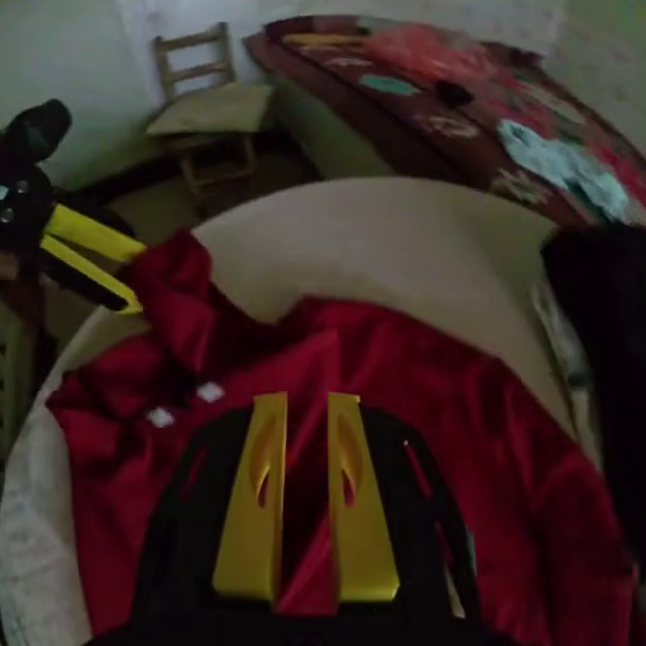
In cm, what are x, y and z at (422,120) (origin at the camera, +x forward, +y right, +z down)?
(77.1, 25.9, -54.1)

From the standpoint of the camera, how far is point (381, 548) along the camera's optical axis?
5.9 cm

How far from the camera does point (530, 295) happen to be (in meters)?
0.38

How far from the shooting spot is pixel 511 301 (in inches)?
14.79

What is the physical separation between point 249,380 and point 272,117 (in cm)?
181.0

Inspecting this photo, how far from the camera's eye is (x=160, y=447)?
237 mm

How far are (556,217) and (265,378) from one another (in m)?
0.69

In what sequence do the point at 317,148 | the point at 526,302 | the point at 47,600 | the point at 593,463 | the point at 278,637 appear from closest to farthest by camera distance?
the point at 278,637 → the point at 47,600 → the point at 593,463 → the point at 526,302 → the point at 317,148

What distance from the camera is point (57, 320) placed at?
1199 mm

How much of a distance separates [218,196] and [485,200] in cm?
133.7

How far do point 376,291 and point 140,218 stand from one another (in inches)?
63.80

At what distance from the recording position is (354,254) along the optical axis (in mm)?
394

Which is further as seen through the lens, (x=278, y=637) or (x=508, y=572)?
(x=508, y=572)

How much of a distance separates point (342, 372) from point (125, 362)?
20.8cm

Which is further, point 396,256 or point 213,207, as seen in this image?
point 213,207

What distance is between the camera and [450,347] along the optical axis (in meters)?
0.32

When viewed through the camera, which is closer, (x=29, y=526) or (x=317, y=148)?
(x=29, y=526)

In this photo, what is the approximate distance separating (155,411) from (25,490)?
17.8cm

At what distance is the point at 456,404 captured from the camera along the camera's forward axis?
285 mm

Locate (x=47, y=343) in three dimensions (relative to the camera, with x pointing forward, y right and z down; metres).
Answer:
(1.053, -1.124, 0.017)

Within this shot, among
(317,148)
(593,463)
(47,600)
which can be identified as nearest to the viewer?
(47,600)

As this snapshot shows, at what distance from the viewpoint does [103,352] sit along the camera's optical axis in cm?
30.0

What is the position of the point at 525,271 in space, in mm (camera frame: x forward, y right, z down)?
(407, 277, -83)
